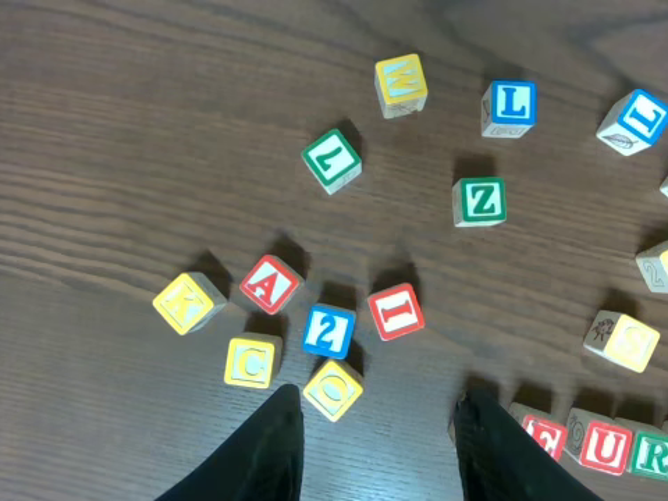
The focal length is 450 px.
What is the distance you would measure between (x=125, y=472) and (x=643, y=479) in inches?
14.65

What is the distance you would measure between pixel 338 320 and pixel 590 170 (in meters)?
0.216

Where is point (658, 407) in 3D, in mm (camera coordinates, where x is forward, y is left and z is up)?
(306, -237, -114)

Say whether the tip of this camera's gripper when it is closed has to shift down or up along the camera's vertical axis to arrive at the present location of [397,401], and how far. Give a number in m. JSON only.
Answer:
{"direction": "down", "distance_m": 0.074}

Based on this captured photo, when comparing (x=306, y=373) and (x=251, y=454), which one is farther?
(x=306, y=373)

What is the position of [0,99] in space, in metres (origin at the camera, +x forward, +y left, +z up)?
(0.355, 0.244, 0.111)

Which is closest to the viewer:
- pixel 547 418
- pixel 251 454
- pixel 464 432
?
pixel 251 454

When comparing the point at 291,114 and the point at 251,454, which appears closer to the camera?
the point at 251,454

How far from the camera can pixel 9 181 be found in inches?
13.81

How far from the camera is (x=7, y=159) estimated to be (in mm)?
352

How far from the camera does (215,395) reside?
0.331 m

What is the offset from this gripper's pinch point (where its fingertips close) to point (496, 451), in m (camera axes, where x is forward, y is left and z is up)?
(-0.030, -0.016, 0.004)

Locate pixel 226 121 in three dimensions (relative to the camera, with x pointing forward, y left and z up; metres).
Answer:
(0.341, 0.078, 0.095)

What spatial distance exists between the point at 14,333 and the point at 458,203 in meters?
0.329

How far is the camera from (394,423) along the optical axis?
1.052 feet

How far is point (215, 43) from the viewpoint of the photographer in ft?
1.132

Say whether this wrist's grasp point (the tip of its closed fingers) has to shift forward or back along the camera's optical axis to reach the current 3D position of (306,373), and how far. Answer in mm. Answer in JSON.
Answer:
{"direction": "forward", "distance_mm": 232}

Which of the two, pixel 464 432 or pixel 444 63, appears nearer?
pixel 464 432

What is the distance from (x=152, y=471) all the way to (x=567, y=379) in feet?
0.999

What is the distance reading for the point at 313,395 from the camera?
0.296 m

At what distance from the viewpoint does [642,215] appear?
12.38 inches

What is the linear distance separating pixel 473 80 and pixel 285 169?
15.5cm

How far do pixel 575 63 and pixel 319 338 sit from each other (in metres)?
0.277

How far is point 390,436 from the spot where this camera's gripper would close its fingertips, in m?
0.249

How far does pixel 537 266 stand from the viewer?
0.318 meters

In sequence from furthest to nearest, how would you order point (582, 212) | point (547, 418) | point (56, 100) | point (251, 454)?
point (56, 100), point (582, 212), point (547, 418), point (251, 454)

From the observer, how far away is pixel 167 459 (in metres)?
0.331
